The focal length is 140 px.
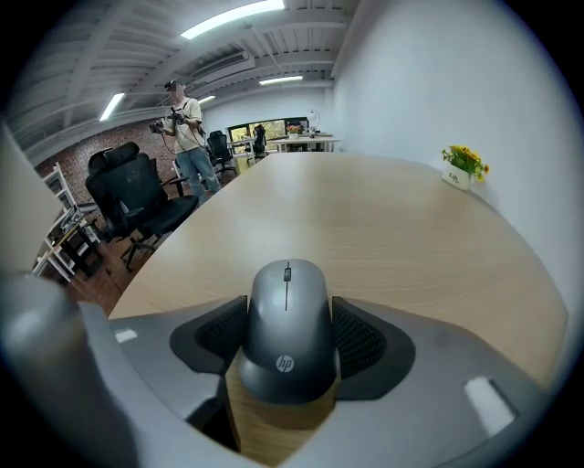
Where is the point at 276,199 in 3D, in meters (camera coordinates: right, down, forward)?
(-0.032, -0.065, 0.280)

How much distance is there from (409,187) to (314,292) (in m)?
0.412

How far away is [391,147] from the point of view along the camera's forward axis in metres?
1.058

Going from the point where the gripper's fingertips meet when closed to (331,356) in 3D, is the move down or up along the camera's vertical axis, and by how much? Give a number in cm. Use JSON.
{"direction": "down", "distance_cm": 2.9}

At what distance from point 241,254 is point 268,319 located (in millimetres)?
106

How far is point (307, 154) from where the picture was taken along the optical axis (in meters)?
0.662

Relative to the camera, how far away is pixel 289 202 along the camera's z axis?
0.266m

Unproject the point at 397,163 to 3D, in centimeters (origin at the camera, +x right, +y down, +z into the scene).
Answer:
(52.6, -33.7, 54.2)

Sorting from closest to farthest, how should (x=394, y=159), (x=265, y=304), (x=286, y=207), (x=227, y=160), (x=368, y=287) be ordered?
(x=265, y=304)
(x=368, y=287)
(x=286, y=207)
(x=394, y=159)
(x=227, y=160)

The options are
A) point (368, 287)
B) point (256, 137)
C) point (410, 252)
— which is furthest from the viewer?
point (256, 137)

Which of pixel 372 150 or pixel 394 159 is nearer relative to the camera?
pixel 394 159

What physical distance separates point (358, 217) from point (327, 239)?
0.262 feet

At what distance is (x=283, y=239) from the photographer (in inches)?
7.36

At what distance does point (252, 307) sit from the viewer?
0.089 metres

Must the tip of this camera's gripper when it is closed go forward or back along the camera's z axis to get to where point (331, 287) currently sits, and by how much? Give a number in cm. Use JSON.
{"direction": "forward", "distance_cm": 2.1}

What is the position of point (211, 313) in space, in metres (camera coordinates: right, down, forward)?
(-0.045, 0.047, 0.064)

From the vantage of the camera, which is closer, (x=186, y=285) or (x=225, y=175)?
(x=186, y=285)

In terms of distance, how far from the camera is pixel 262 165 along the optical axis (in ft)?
1.757

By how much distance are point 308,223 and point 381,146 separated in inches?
68.45

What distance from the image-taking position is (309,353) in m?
0.065

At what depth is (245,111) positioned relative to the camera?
177.16 inches

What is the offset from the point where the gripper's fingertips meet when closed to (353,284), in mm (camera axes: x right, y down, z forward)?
(70, 1, 20)

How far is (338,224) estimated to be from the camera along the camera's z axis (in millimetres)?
203

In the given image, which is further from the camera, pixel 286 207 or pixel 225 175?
pixel 225 175

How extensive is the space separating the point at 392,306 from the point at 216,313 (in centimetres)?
14.5

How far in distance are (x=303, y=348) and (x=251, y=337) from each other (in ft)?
0.114

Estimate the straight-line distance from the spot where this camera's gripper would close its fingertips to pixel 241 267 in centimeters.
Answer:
7.1
